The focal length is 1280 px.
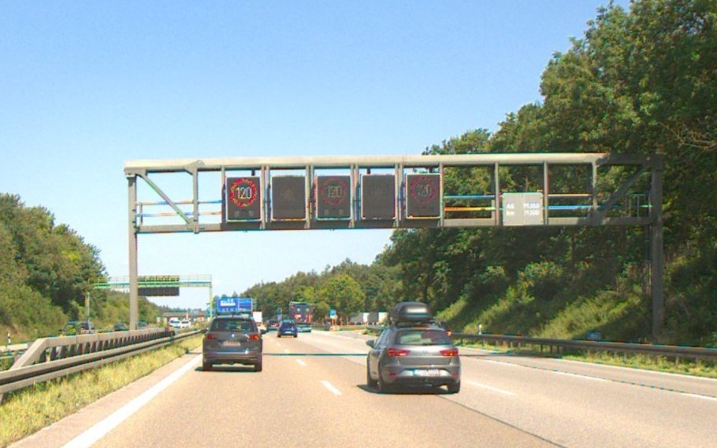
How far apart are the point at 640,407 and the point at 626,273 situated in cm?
5101

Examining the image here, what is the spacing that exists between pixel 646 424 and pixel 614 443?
115 inches

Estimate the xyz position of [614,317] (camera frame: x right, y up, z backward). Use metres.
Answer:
(12.87, -4.55, -65.51)

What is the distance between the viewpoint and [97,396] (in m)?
23.5

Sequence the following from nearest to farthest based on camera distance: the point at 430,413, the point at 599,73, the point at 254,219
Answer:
1. the point at 430,413
2. the point at 254,219
3. the point at 599,73

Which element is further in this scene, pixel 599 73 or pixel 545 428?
pixel 599 73

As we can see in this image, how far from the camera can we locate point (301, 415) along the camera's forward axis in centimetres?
2017

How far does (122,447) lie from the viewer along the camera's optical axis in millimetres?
14942

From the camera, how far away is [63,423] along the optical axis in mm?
18225

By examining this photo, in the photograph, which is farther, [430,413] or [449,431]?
[430,413]

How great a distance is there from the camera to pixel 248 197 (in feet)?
177

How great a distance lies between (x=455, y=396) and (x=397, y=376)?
123 centimetres

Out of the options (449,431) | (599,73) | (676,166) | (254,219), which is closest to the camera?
(449,431)

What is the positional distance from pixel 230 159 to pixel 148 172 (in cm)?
364

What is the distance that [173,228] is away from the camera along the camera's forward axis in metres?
54.2

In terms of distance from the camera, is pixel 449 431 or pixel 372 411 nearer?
pixel 449 431

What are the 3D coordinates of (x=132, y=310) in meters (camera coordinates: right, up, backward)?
(-9.64, -3.50, -53.97)

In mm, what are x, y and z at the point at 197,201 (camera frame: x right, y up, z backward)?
(-6880, 926, -54411)

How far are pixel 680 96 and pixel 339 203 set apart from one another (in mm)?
14345

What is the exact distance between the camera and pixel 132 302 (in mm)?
54000

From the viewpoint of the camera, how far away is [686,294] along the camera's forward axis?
2185 inches

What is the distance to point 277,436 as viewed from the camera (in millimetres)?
16680

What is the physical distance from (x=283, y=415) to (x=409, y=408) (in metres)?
2.68
